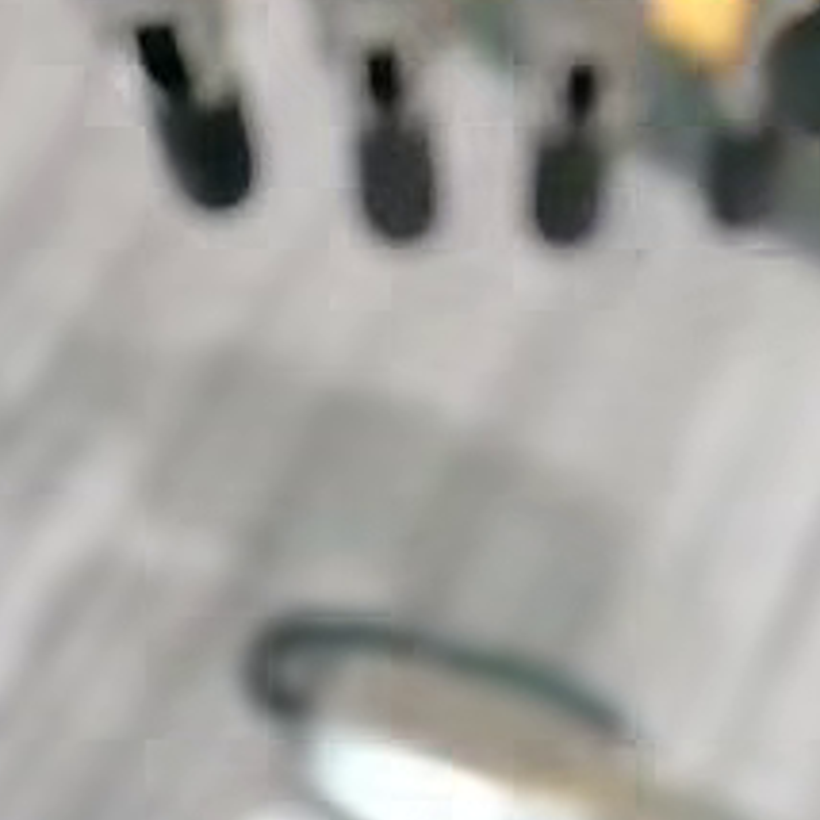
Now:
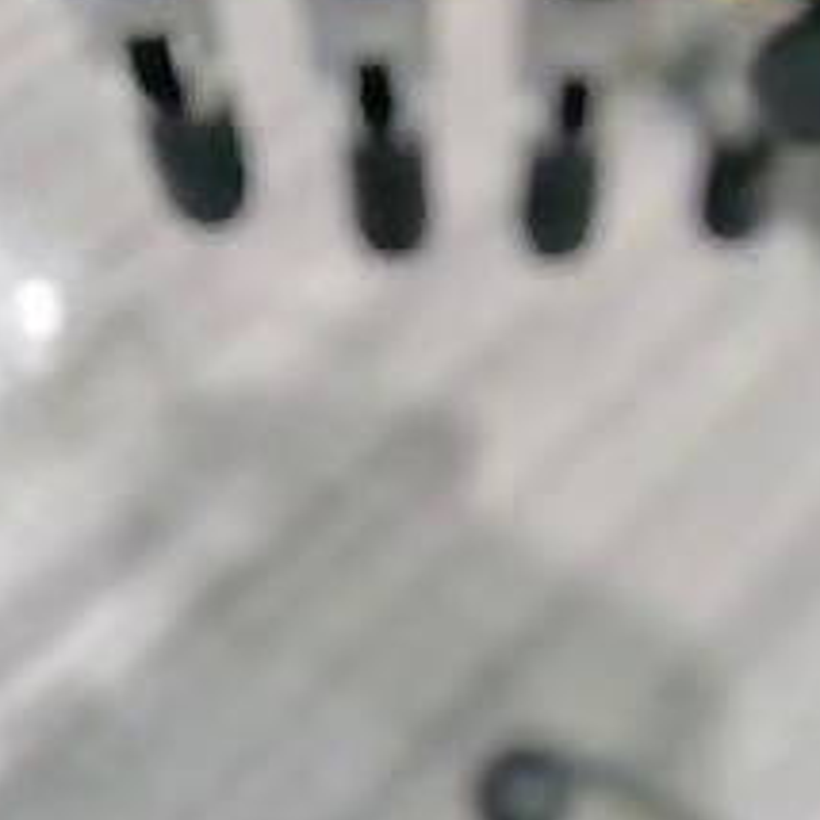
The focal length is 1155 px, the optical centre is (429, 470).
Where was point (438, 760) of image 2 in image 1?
[191, 660]
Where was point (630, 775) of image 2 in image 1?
[394, 619]
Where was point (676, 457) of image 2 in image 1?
[368, 288]
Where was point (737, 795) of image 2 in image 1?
[506, 607]
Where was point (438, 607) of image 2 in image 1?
[154, 505]
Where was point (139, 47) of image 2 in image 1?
on the gripper
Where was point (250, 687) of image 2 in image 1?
out of view
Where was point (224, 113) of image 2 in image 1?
on the gripper
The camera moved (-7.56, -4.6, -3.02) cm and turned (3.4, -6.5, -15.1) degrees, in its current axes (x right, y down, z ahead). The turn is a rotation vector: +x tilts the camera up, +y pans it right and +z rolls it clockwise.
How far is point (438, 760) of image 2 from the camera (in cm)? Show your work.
Match in image 1: (191, 660)
Lens distortion: small
Corrected for the turn = (191, 660) rotated by (-3.4, 6.5, 15.1) degrees = (272, 675)
Parallax in x = 272 − 438 = -166 px
Pixels from centre = 272 − 429 = -157 px
Depth = (focal length × move right − pixels from centre × move ahead) / parallax = (1155 × (-7.56) − (-157) × (-3.02)) / (-166) = (-8731.8 − 474.14) / (-166) = -9205.94 / (-166) = 55.5 cm
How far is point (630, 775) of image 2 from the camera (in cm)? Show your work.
Match in image 1: (394, 619)
Lens distortion: small
Corrected for the turn = (394, 619) rotated by (-3.4, 6.5, 15.1) degrees = (477, 692)
Parallax in x = 477 − 630 = -153 px
Pixels from centre = 477 − 429 = 48 px
Depth = (focal length × move right − pixels from centre × move ahead) / parallax = (1155 × (-7.56) − 48 × (-3.02)) / (-153) = (-8731.8 − (-144.96)) / (-153) = -8586.84 / (-153) = 56.1 cm
